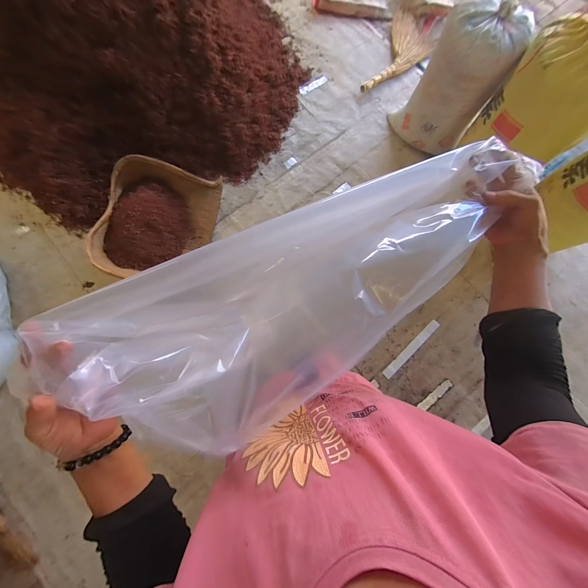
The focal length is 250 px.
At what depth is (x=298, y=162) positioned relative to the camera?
1.570 m

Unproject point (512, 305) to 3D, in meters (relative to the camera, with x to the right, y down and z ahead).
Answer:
(0.330, 0.017, 0.373)

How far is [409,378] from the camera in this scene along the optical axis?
4.463 ft

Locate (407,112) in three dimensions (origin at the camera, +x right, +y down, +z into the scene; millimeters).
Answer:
(668, -1066, 1457)

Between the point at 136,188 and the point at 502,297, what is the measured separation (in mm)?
1645

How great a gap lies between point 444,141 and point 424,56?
81.8 cm

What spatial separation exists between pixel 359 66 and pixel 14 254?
2.450 m

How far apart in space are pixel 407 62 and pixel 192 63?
1.433m

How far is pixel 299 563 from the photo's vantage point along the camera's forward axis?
0.553 ft

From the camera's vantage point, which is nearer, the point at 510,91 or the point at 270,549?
the point at 270,549

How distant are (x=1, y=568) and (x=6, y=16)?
2448mm

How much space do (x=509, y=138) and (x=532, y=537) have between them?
1.502m

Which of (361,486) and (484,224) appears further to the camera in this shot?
(484,224)

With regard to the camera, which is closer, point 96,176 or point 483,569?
point 483,569

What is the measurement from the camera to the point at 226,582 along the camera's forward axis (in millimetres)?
187

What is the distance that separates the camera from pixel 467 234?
34.0 cm

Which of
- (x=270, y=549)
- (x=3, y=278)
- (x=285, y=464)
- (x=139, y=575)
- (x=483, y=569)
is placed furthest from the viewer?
(x=3, y=278)

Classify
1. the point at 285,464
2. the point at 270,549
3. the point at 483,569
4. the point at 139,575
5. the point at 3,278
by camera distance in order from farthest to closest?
the point at 3,278 > the point at 139,575 > the point at 285,464 > the point at 270,549 > the point at 483,569

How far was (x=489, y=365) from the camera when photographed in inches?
14.72

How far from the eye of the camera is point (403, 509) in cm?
17.8

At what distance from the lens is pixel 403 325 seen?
136.6cm

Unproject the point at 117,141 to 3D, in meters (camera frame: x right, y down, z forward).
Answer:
(-0.988, -0.854, 1.385)

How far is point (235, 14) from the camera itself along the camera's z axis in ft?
4.875
